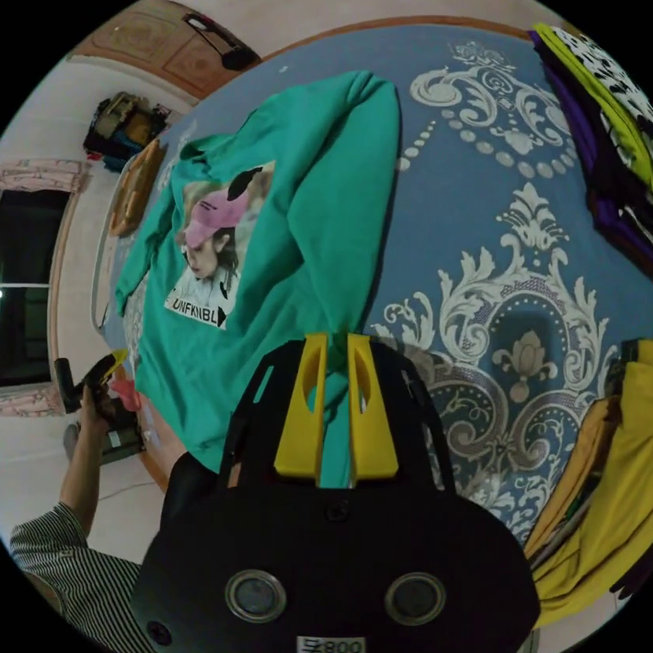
the spot at 185,220 depth from viewpoint ... 0.30 meters.
the spot at 169,453 or the spot at 471,431 farther away ... The spot at 169,453.
line length the spot at 169,453 to the spot at 484,318 ... 2.34 meters.
